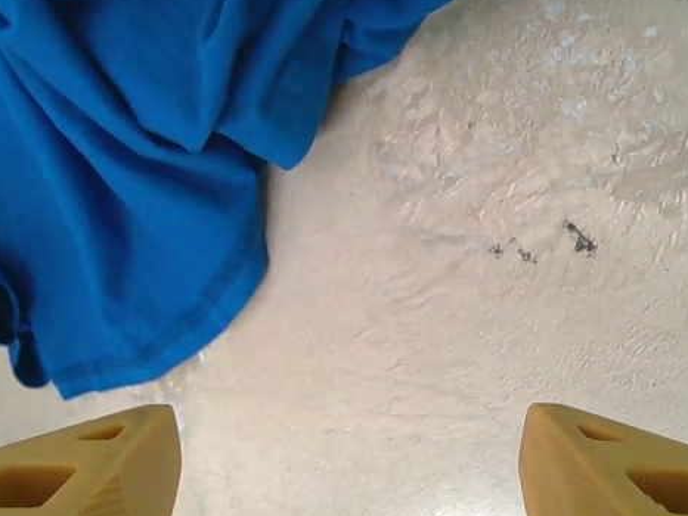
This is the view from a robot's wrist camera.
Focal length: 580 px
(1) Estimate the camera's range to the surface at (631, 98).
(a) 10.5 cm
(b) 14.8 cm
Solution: (b)
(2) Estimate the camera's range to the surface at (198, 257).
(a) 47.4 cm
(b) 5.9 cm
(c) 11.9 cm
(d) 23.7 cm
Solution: (d)
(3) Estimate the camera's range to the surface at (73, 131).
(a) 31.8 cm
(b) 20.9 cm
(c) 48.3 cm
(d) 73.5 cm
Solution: (b)
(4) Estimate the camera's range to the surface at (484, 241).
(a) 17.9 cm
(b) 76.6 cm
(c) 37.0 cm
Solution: (a)
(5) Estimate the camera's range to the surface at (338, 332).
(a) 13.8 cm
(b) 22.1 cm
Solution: (b)
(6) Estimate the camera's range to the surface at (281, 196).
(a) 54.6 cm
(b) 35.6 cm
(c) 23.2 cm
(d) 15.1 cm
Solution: (c)
